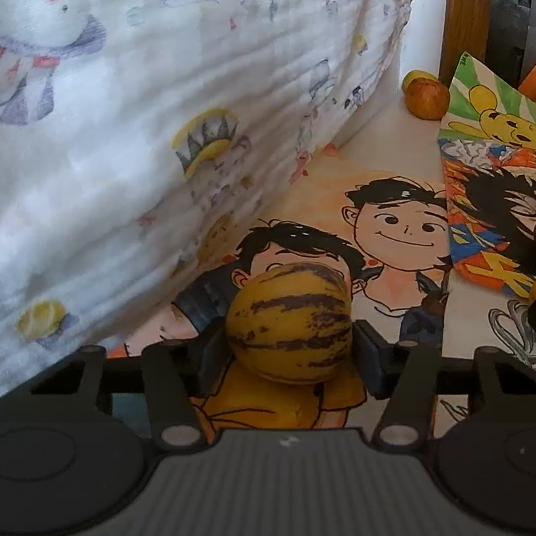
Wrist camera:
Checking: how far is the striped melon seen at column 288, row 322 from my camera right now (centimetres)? about 12 centimetres
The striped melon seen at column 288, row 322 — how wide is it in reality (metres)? about 0.05 metres
